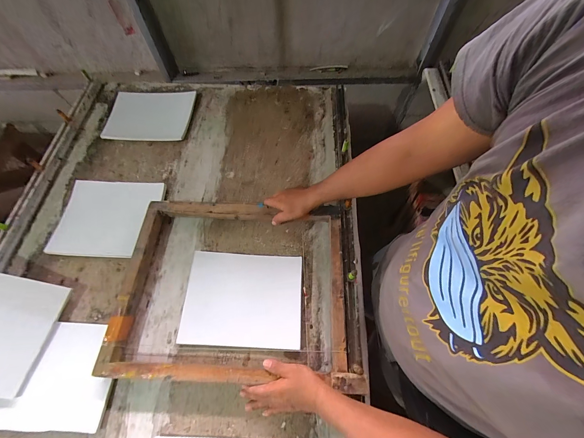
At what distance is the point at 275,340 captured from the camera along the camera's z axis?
0.566 m

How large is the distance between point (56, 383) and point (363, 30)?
1.395 meters

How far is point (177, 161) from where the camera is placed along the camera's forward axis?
0.782 meters

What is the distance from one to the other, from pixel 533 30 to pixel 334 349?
0.530 meters

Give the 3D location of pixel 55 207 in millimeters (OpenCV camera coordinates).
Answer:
(-644, -32, 701)

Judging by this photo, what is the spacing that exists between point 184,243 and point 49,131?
4.566 ft

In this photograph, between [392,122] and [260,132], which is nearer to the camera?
[260,132]

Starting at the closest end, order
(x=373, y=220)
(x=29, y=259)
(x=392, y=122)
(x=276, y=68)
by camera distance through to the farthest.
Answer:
(x=29, y=259), (x=276, y=68), (x=392, y=122), (x=373, y=220)

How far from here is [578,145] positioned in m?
0.181

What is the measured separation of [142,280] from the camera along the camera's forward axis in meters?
0.594

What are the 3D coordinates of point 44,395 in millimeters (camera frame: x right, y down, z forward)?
(-494, 351, 514)

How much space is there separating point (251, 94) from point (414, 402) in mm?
960

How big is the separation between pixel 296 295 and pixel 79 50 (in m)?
1.421

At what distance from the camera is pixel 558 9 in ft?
0.636

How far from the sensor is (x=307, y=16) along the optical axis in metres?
1.015

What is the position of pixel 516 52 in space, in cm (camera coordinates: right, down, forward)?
(19.2, -14.3, 22.1)

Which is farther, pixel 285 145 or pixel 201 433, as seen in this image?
pixel 285 145

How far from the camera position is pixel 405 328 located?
37.9cm

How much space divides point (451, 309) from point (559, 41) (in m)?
0.260

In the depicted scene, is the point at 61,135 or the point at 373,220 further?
the point at 373,220

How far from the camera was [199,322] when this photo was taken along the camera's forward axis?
1.890 feet

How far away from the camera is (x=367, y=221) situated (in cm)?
171.2

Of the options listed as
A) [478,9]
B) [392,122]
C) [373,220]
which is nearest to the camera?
[478,9]
